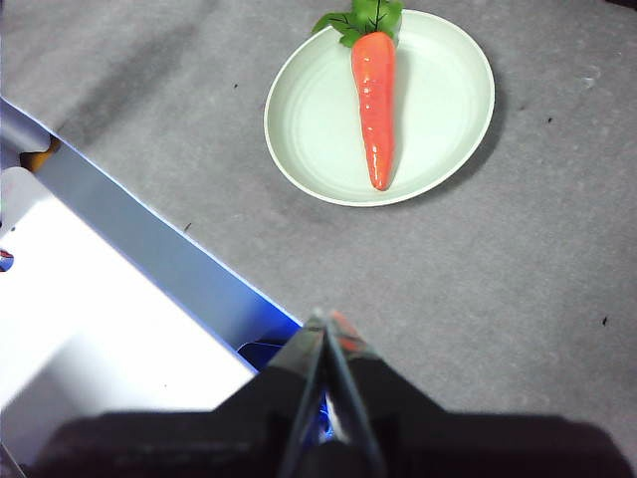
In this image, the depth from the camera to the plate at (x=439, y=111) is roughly 39.5 centimeters.
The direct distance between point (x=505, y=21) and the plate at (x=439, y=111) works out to 11.0 centimeters.
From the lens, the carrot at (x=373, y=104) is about 37.7 centimeters away.
